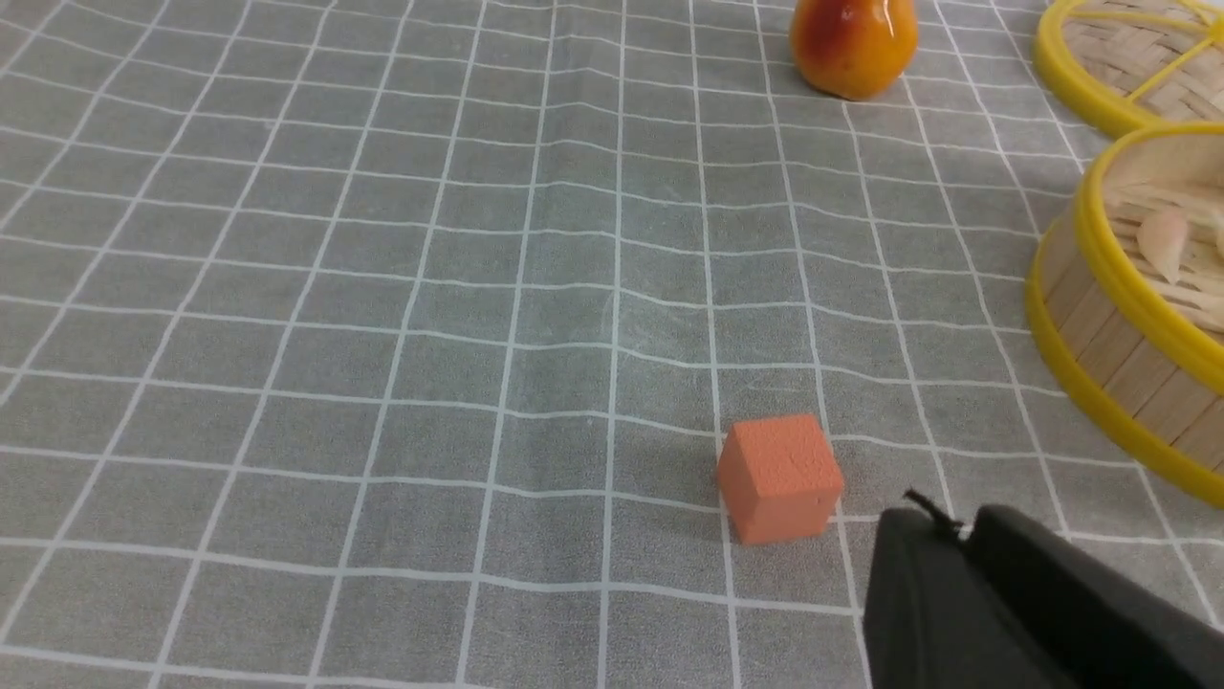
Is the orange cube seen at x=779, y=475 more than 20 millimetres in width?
Yes.

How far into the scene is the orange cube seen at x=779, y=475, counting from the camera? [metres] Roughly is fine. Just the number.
0.32

